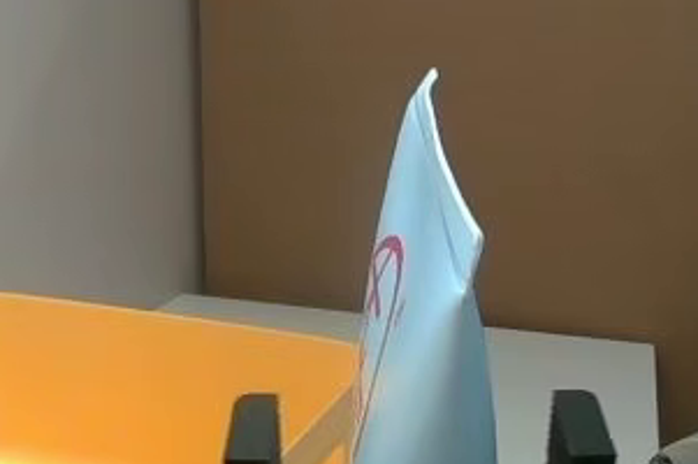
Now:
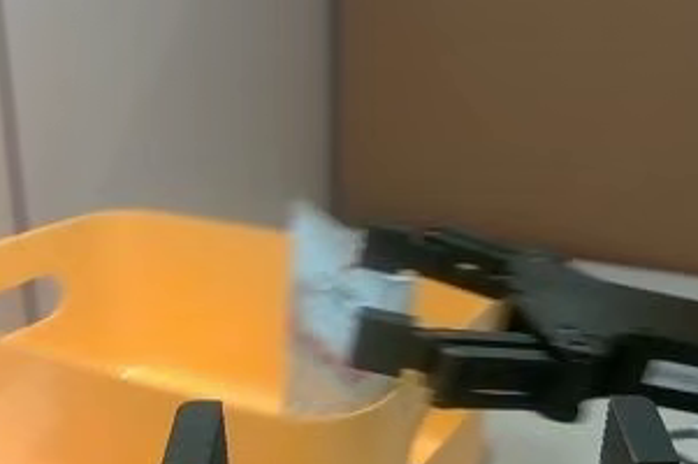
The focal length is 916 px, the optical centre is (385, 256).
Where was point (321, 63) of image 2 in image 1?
[180, 136]
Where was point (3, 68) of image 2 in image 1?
out of view
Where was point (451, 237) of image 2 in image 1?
moved
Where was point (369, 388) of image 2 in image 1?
out of view
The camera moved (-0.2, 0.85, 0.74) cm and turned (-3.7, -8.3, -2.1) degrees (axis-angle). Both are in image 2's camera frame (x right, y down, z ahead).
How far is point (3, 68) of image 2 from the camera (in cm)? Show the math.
Match in image 1: out of view, so can't triangulate
Depth ≈ 58.2 cm
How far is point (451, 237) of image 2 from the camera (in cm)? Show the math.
Match in image 1: it moved, so can't triangulate
Depth ≈ 35.1 cm
